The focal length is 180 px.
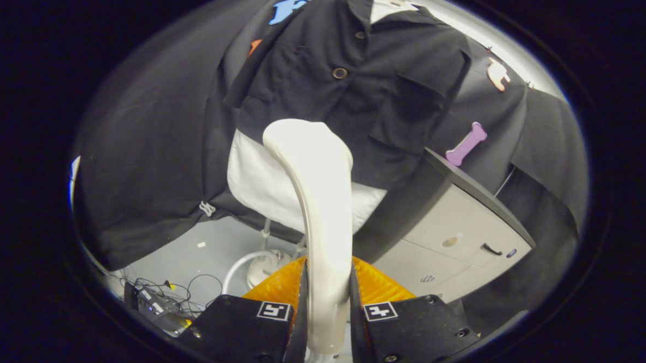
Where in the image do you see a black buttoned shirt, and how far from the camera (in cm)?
(354,93), 25.4 cm

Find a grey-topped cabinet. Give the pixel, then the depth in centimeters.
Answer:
[458,229], 23.9 centimeters

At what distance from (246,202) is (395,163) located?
0.319 meters

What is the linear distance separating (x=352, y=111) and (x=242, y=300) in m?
0.302

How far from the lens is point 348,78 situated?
0.243m

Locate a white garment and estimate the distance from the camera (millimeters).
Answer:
(256,186), 333 millimeters

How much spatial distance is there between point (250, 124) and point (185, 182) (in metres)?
0.882

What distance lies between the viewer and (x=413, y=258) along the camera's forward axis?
0.297 meters

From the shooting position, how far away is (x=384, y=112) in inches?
10.18

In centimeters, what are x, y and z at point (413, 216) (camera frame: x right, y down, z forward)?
(15.5, 6.8, 26.7)

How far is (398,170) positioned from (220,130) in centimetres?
94.9

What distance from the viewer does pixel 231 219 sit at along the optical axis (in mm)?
1249

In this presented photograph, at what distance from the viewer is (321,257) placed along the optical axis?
4.19 inches

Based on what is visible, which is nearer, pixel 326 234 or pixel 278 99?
pixel 326 234

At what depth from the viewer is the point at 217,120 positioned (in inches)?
30.90

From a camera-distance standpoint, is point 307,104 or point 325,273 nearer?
point 325,273

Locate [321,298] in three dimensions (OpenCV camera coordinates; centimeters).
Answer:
(-0.2, 8.6, 8.8)

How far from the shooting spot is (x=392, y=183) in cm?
29.8

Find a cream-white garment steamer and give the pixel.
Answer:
(319,196)

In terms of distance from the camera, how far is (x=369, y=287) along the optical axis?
8.3cm

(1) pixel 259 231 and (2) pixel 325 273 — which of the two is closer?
(2) pixel 325 273

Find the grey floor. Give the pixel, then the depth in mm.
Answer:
(197,256), 831 mm

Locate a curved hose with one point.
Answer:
(229,275)
